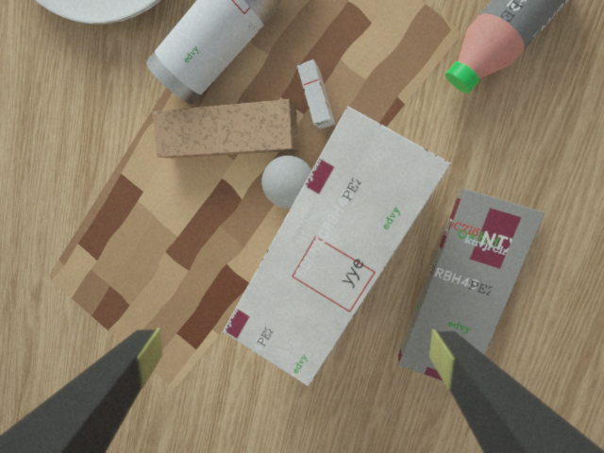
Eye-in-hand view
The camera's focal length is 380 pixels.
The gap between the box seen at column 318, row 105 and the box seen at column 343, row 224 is 2.3 centimeters.
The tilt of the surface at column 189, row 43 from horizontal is 9 degrees.
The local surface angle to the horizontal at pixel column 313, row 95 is 0 degrees.
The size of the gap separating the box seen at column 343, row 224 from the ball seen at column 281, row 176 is 0.5 centimeters.
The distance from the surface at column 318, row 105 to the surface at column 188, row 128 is 14.9 centimeters.
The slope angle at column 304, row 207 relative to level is 0 degrees.
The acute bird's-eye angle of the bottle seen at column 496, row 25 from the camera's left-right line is 50 degrees.
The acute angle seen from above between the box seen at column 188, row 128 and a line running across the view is 3 degrees.
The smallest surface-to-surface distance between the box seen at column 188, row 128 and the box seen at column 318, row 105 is 1.9 centimeters.
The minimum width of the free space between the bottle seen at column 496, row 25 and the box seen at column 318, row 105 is 11.8 centimeters.
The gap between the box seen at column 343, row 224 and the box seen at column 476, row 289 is 4.3 centimeters.
